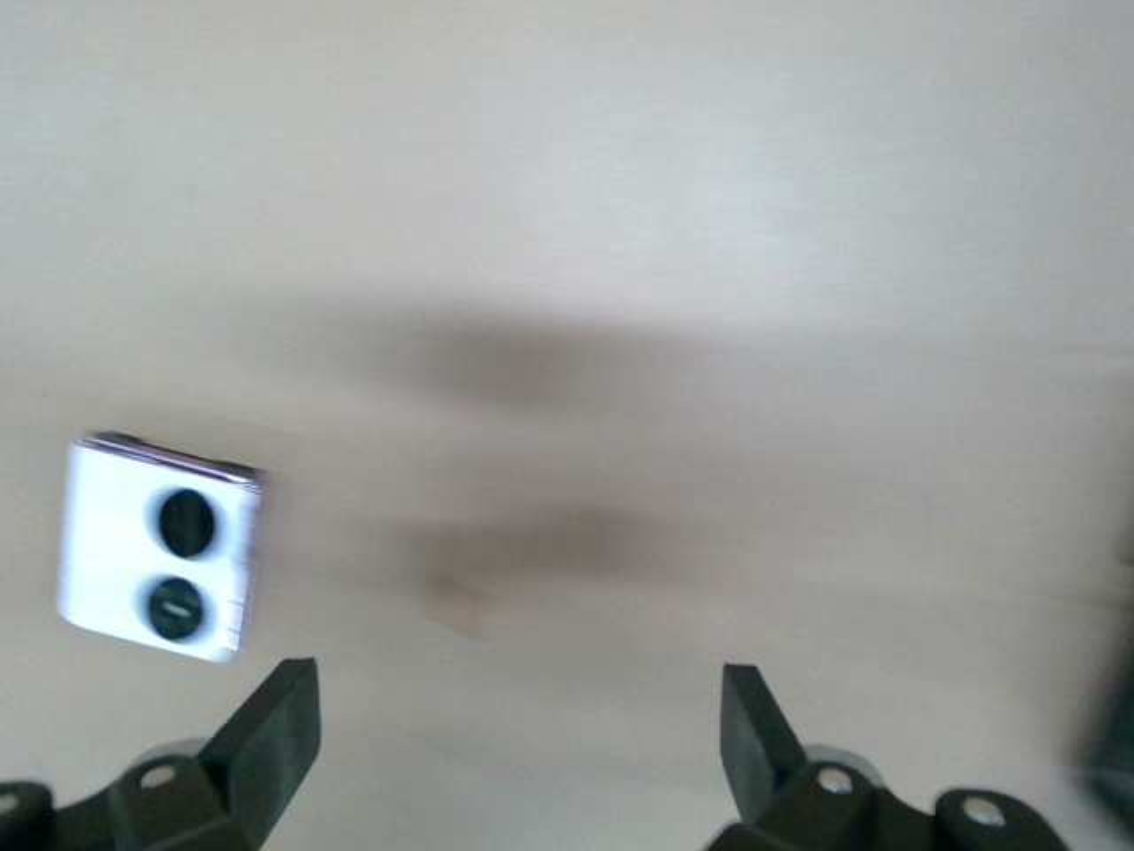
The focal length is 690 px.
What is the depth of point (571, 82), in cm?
25.6
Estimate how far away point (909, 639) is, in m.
0.30
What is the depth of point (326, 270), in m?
0.28
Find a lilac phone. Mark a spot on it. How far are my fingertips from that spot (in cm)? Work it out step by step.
Where the fingertips would meet: at (526, 678), depth ~ 16.4 cm
Lilac phone: at (158, 573), depth ~ 29.4 cm
Forward = object depth - fingertip depth = 29.4 - 16.4 = 13.0 cm
Right of the fingertips ~ -16.8 cm
Down from the fingertips ~ 0.3 cm
Straight-line distance = sqrt(forward**2 + right**2 + down**2) = sqrt(13.0**2 + (-16.8)**2 + 0.3**2) = 21.2 cm
